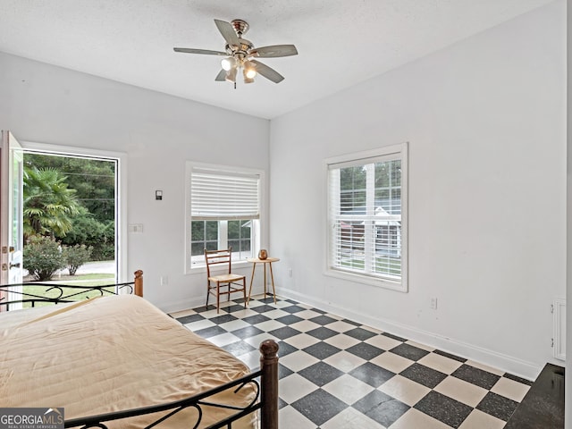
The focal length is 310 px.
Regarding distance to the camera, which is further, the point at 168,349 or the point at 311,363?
the point at 311,363

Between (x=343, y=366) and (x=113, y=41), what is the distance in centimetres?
358

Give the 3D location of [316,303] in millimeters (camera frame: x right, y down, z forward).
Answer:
(428, 1235, 4242)

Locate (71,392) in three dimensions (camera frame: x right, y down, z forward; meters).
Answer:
(-0.82, 0.68, 1.16)

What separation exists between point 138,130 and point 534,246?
426cm

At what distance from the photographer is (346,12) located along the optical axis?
7.92ft

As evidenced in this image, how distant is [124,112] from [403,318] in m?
4.02

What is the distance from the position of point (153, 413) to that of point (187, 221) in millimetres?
3353

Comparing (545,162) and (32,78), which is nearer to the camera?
(545,162)

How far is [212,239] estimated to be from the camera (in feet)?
15.0

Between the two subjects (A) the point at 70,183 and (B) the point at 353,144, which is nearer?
(B) the point at 353,144

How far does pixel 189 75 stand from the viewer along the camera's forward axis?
11.5 feet

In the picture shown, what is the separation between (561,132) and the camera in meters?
2.26

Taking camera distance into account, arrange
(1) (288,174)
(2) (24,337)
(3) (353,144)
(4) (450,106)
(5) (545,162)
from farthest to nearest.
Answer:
(1) (288,174) > (3) (353,144) > (4) (450,106) > (5) (545,162) > (2) (24,337)

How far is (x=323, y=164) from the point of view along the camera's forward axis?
4.19 m

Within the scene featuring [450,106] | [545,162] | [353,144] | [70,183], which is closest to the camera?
[545,162]

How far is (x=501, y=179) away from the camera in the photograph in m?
2.56

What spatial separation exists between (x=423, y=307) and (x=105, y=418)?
293 cm

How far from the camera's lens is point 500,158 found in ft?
8.41

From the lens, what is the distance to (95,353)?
151 centimetres

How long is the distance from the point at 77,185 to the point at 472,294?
7.40 m

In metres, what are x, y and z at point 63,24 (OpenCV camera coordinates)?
(-1.88, -1.60, 2.57)

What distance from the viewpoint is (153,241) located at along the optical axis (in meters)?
3.94
